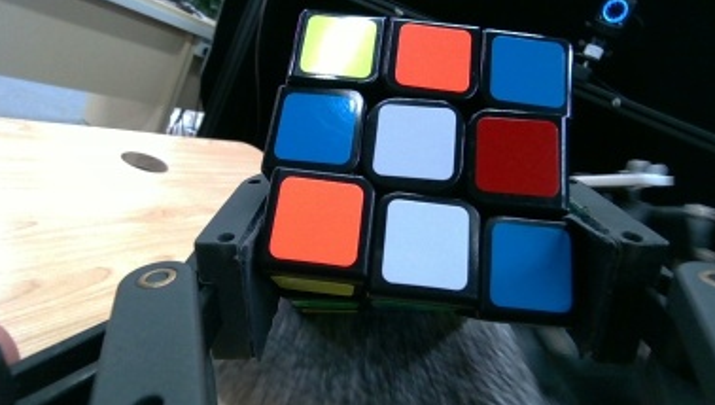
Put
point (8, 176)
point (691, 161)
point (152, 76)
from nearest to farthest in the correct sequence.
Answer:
point (8, 176) < point (691, 161) < point (152, 76)

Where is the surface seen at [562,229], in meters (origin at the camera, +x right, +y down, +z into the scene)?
(0.040, 0.005, 0.079)

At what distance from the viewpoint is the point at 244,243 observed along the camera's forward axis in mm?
75

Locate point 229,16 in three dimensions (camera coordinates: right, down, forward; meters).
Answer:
(-0.460, -0.672, 1.466)

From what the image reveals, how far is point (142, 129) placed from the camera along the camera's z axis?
1.821m

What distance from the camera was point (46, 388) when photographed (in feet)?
0.204

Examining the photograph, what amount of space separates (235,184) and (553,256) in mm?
480

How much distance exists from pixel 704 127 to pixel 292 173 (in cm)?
131.2

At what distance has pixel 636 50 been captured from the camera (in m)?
1.067

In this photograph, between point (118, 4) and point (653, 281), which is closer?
point (653, 281)

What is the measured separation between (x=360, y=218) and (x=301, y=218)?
11mm

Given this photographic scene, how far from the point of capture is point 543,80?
0.083 m

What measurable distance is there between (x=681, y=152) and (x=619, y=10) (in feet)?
1.340

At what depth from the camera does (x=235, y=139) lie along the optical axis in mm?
1559

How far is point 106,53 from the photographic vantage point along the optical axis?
5.023ft

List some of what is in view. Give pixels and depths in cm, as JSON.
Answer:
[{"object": "puzzle cube", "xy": [422, 161], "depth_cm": 8.1}]

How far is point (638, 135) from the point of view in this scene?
41.57 inches

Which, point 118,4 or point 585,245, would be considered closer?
point 585,245
